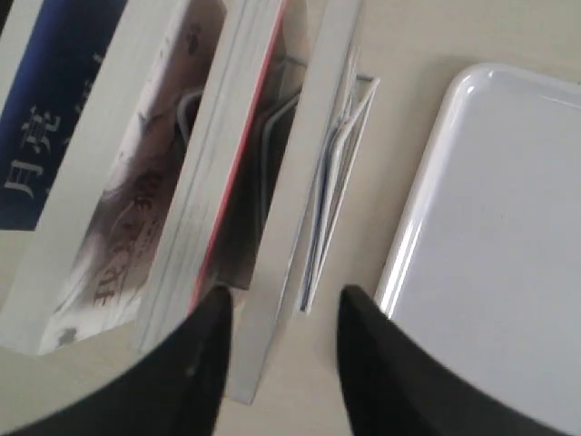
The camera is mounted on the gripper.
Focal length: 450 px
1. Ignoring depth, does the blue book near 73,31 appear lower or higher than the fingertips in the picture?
higher
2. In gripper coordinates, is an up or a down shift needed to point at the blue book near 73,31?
up
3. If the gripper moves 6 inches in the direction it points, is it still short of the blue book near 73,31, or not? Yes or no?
no
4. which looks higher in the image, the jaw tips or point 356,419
the jaw tips
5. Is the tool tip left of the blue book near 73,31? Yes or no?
no
